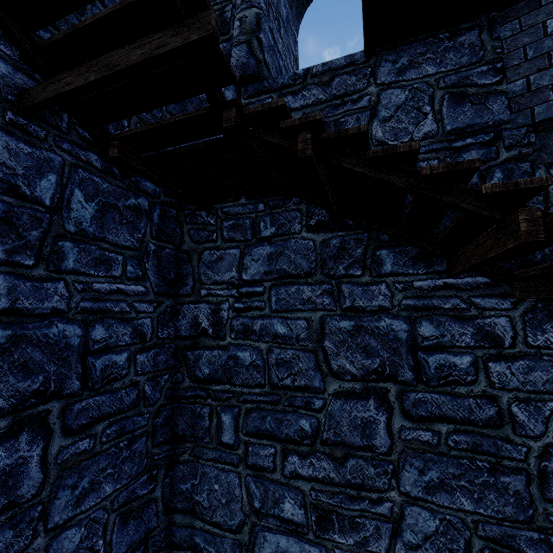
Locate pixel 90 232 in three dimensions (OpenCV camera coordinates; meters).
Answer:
(-2.14, -0.51, 3.18)

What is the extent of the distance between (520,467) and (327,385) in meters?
2.04

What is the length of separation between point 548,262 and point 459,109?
2.04m

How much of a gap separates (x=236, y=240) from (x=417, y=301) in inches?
103

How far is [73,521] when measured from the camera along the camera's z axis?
112 inches

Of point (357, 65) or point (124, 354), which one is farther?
point (357, 65)

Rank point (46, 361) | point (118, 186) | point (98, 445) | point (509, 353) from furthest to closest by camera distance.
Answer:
point (118, 186) > point (98, 445) > point (509, 353) > point (46, 361)

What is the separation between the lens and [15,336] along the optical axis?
2.47m

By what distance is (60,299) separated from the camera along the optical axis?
112 inches

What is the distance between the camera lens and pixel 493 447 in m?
2.90

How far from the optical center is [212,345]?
4160mm

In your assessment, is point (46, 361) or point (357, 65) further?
point (357, 65)

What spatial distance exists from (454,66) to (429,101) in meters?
0.49

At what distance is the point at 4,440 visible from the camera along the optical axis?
2367mm

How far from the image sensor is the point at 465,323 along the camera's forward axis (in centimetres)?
311

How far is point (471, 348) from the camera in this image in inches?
121

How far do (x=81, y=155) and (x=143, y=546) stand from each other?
4991mm

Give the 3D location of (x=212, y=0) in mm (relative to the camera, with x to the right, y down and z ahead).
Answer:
(-1146, -4914, 4922)

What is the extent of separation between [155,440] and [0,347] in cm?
238

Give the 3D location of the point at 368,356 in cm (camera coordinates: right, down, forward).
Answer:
(113, 99, 341)

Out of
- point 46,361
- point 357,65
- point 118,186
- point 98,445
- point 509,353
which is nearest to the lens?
point 46,361

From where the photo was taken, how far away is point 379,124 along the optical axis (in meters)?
3.68

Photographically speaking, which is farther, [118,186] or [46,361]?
[118,186]
